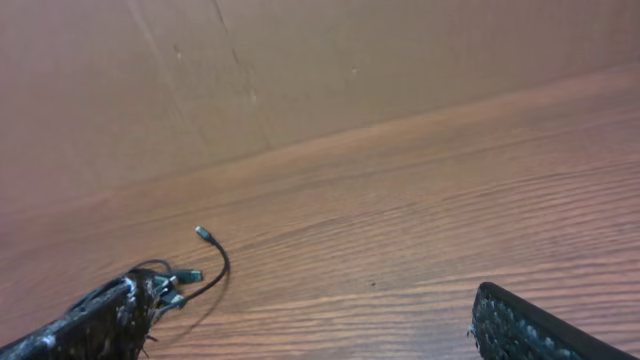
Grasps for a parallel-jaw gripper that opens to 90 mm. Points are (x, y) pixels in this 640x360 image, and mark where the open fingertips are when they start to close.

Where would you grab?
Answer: [[151, 304], [193, 267]]

